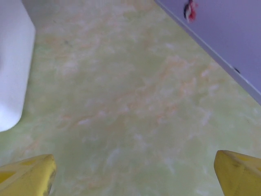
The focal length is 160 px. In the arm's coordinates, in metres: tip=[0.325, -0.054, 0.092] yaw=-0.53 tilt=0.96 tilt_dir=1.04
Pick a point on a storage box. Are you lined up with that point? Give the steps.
Storage box: pixel (12, 73)
Spot straight below the gripper: (135, 173)
Gap right in the picture: about -0.137 m
Gap up in the picture: about 0.101 m
Picture right, in the arm's axes = (cos(yaw), sin(yaw)) = (cos(-0.53), sin(-0.53)) = (0.863, -0.506)
Picture up, in the arm's axes = (-sin(yaw), cos(yaw)) = (0.506, 0.863)
Move = gap right * picture right + gap up * picture up = -0.137 * (0.863, -0.506) + 0.101 * (0.506, 0.863) = (-0.067, 0.156) m
Target = tip + move = (0.325, -0.054) + (-0.067, 0.156) = (0.258, 0.102) m
Length of the move = sqrt((-0.067)^2 + 0.156^2) = 0.170 m
Lined up (within 0.02 m)? 0.170 >= 0.02, so no
